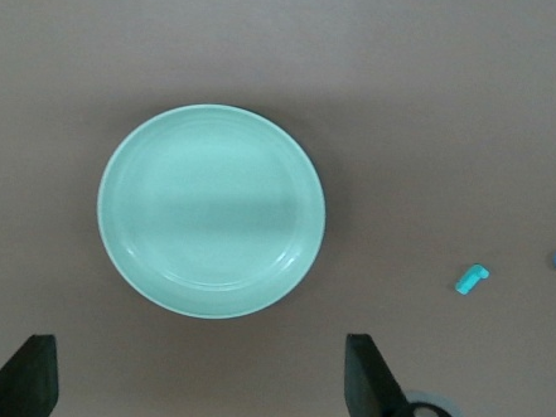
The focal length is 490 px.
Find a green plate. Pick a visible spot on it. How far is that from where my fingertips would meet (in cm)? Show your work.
Where the fingertips would meet: pixel (202, 345), depth ≈ 16.4 cm
Green plate: pixel (211, 199), depth ≈ 44.4 cm
Ahead = object depth - fingertip depth = 44.4 - 16.4 = 28.0 cm
Right of the fingertips ≈ -1.0 cm
Down from the fingertips ≈ -2.7 cm
Distance = √(ahead² + right² + down²) = √(28.0² + (-1.0)² + (-2.7)²) = 28.1 cm
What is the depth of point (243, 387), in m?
0.495
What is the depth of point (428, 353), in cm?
47.7
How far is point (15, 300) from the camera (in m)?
0.482
